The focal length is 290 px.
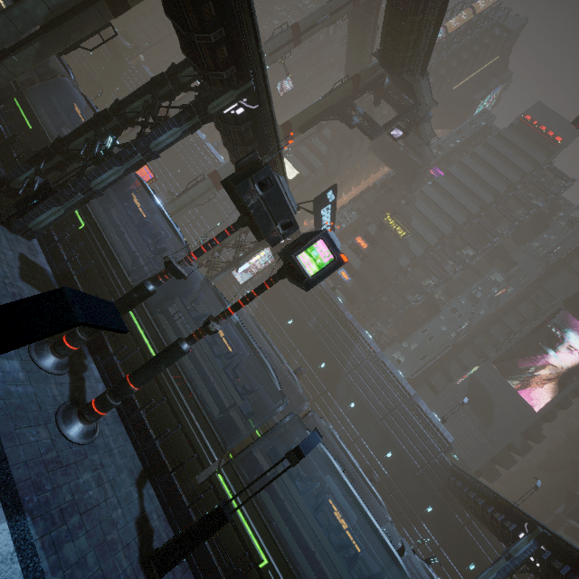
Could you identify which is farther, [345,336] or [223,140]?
[345,336]

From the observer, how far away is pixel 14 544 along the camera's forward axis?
18.7 ft

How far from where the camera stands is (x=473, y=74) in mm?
63094

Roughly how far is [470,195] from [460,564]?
49.6m

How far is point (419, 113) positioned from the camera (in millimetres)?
31500

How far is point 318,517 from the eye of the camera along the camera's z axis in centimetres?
1068

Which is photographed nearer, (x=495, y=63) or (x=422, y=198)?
(x=422, y=198)

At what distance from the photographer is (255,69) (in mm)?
12219

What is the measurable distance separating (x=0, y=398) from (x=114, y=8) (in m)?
19.9

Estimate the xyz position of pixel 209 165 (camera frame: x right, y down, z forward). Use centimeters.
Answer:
(-1245, -1935, 4503)

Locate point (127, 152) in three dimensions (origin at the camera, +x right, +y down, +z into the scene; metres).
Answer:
(-6.77, -5.71, 12.07)

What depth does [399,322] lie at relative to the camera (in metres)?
51.7

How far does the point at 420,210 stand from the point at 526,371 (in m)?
41.2

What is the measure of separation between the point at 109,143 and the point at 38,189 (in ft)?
11.2

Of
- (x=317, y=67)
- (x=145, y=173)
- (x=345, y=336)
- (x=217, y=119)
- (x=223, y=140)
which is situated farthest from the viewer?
(x=317, y=67)

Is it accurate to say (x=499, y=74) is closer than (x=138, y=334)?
No

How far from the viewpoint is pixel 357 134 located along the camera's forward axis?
59.0m

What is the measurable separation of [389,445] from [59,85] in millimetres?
42030

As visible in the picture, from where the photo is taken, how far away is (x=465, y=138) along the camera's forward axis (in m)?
53.7

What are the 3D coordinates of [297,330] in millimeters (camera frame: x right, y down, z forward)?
(968, 5181, 36438)

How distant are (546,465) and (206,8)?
8871cm

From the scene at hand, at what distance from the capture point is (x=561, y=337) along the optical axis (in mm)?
56969

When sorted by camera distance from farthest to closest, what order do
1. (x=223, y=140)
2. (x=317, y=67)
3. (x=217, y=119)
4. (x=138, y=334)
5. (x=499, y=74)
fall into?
(x=317, y=67) → (x=499, y=74) → (x=223, y=140) → (x=217, y=119) → (x=138, y=334)
